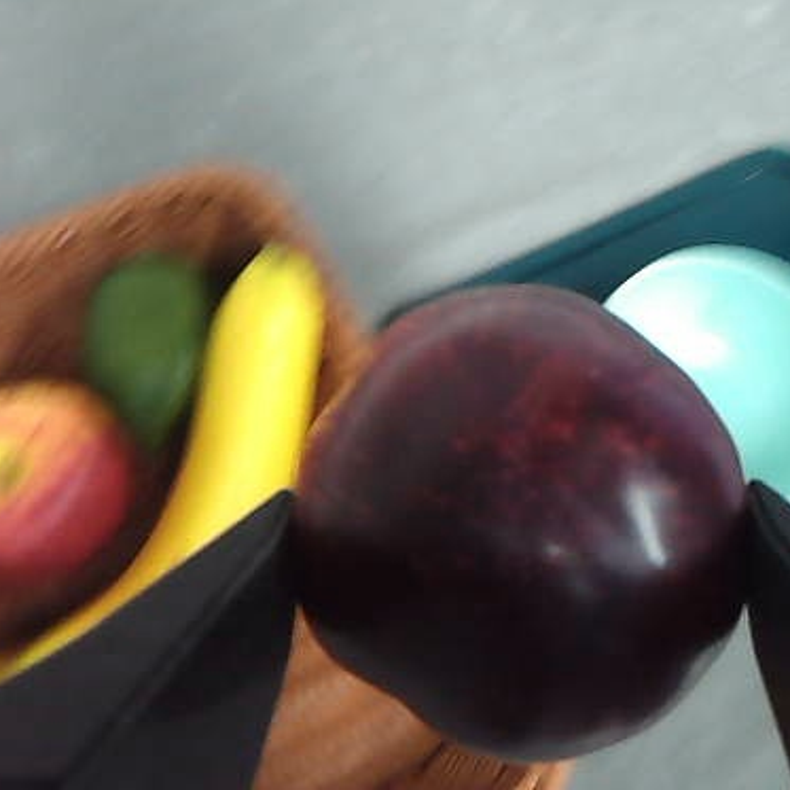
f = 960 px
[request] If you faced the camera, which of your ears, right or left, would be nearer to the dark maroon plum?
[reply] left
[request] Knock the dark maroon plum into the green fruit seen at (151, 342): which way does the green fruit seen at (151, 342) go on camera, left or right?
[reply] left
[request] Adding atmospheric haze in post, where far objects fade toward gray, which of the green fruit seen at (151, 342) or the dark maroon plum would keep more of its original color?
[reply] the dark maroon plum
